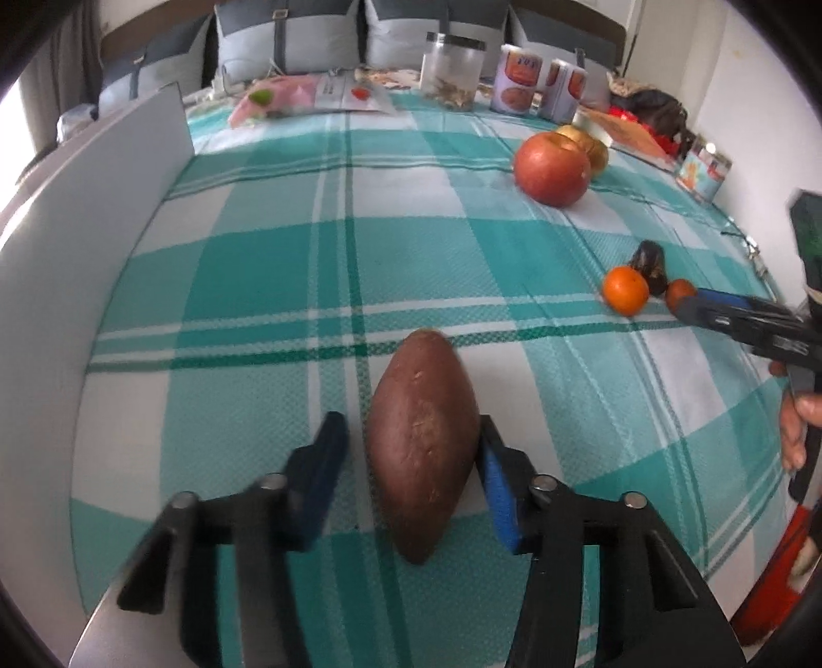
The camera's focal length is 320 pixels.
The real width of the brown sweet potato is roughly 4cm.
The brown sweet potato appears at a camera distance of 10cm.
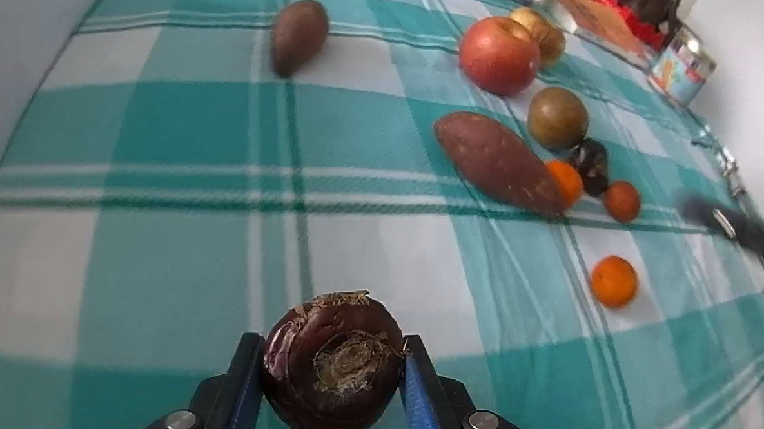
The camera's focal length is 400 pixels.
The dark fruit at pixel (332,358) appears at a camera distance of 10cm.
